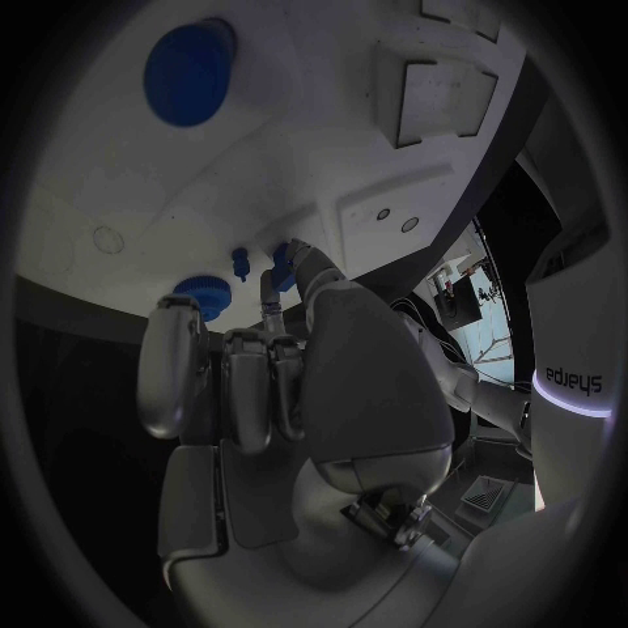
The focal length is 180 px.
which one is more distant the point at x=296, y=212 or the point at x=296, y=179
point at x=296, y=212
Can you tell me whether the point at x=397, y=212 or the point at x=246, y=226 is closer to the camera?
point at x=246, y=226
Please report the distance between the lens and the point at x=463, y=313. I need it in cm. Leave out the unit.
121.8
So how far away from us is the point at x=295, y=219 in this picture in cm? Leave out the unit.
12.3
